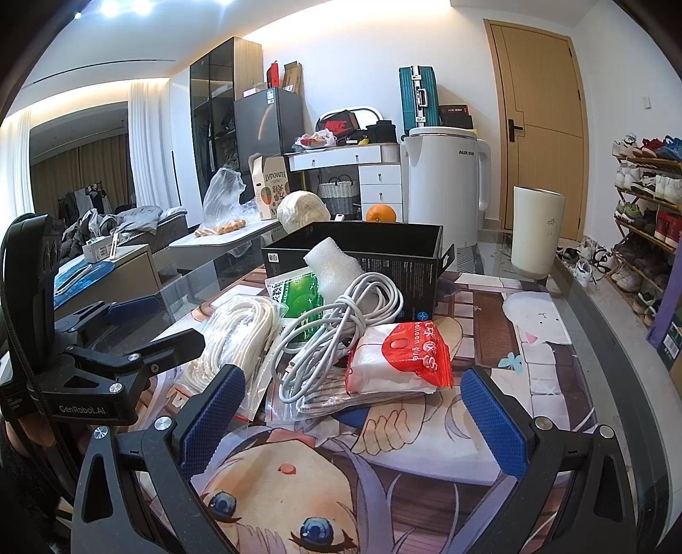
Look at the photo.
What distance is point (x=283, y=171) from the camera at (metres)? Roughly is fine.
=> 1.3 m
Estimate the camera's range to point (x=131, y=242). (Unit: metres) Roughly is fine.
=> 1.2 m
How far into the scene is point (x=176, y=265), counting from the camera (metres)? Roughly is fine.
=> 1.2 m
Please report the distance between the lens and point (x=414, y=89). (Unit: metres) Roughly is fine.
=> 1.5 m
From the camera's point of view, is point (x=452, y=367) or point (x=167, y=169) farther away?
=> point (x=167, y=169)
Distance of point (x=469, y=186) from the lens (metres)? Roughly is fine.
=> 0.4 m
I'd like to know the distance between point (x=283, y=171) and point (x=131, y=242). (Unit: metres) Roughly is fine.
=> 1.1 m
